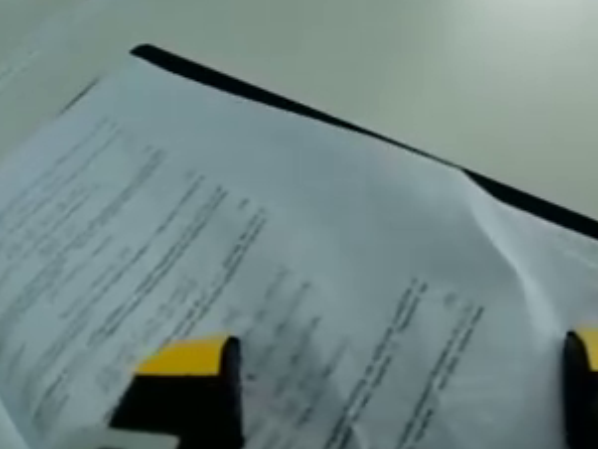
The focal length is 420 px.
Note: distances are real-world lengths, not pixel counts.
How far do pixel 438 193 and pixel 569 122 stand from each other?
0.281 ft

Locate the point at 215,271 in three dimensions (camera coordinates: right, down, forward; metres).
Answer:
(-0.031, 0.017, 0.151)

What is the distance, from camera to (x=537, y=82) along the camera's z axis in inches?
7.08

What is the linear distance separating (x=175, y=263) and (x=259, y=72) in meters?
0.118

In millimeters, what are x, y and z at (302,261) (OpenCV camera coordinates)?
(1, 13, 146)

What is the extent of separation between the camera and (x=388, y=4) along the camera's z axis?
9.30 inches

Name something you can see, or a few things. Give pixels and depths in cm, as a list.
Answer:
- printed page (261,271): 14.8 cm

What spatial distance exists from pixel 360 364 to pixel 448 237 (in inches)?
2.07

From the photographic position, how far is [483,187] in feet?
0.508

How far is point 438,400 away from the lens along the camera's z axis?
111mm

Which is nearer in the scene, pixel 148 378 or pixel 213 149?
pixel 148 378

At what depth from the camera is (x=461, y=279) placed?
12.8 centimetres

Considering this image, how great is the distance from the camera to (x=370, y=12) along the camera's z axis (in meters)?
0.234

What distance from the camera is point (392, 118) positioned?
0.184 metres

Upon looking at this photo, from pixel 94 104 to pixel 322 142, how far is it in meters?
0.150

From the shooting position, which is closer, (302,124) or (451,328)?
(451,328)

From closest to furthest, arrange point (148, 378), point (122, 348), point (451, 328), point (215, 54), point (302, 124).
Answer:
point (148, 378) → point (451, 328) → point (122, 348) → point (302, 124) → point (215, 54)

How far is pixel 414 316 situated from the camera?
126 millimetres
